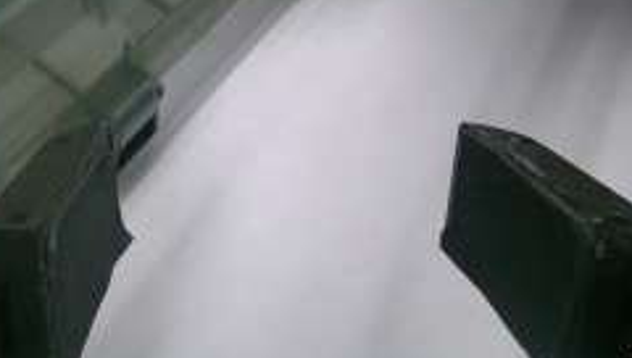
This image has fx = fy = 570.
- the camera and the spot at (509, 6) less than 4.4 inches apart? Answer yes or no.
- no
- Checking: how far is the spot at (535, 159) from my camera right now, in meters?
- Looks like 0.09 meters.
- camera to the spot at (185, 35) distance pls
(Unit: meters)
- Depth: 0.17 meters.
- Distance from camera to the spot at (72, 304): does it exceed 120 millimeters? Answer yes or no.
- no
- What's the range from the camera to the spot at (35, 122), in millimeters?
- Its depth is about 161 millimeters.
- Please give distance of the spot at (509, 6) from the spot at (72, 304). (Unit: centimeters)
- Around 24 centimeters.
